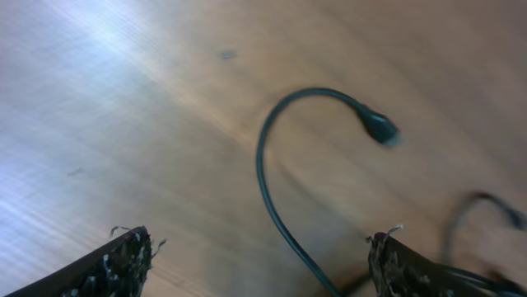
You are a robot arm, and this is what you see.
Q: Please work out how wide the small plug seen at (381, 129) is.
A: 0.9 in
Q: Find the depth of the small plug seen at (381, 129).
A: 10.4 in
